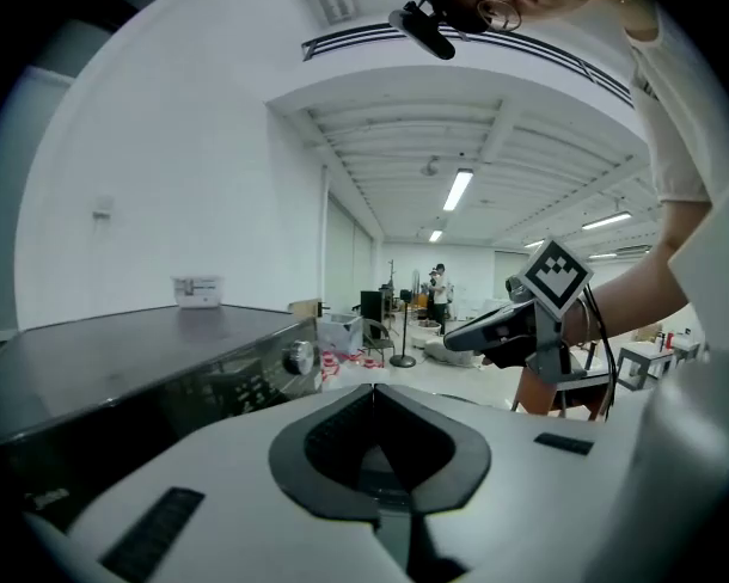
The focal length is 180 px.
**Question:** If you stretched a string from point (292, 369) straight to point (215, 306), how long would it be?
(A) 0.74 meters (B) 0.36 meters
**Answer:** (B)

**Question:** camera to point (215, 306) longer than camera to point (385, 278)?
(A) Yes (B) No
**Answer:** (B)

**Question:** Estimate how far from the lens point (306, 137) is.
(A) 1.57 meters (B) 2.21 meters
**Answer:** (A)

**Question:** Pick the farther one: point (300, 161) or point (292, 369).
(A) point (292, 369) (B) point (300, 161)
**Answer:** (B)

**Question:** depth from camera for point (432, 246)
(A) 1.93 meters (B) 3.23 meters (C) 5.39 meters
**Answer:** (C)

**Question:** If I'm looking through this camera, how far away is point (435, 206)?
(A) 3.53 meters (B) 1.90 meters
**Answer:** (A)

